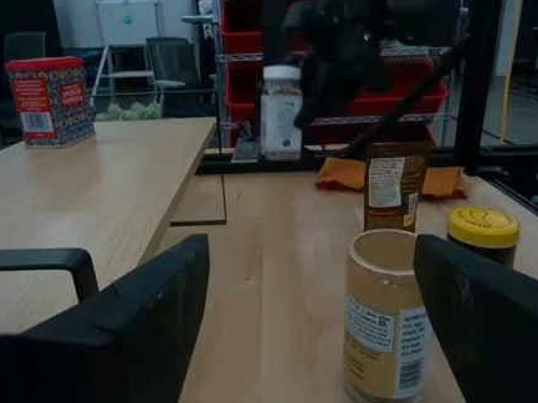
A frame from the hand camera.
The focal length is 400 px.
how much further forward from the gripper tips to the brown pouch
Answer: 344mm
For the hand to aim right at the tan-lidded jar at pixel (385, 315), up or down according to its camera?
Answer: down
How far would the fingers have to move in a straight line to touch the yellow-lidded jar at pixel (483, 235)?
Answer: 227mm
